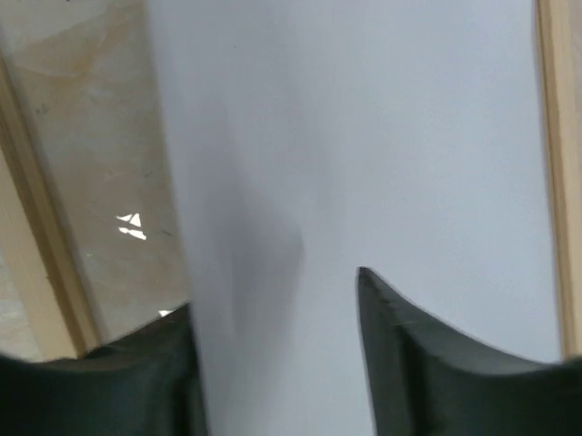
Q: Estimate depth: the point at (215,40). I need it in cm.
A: ~20.7 centimeters
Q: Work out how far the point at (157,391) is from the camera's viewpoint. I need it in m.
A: ~0.063 meters
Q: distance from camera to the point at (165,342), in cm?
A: ~7.9 centimeters
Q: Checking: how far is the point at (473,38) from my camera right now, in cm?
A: ~24.2 centimeters
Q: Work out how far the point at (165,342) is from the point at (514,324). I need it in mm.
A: ~286 millimeters
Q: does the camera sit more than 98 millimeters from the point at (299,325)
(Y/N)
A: Y
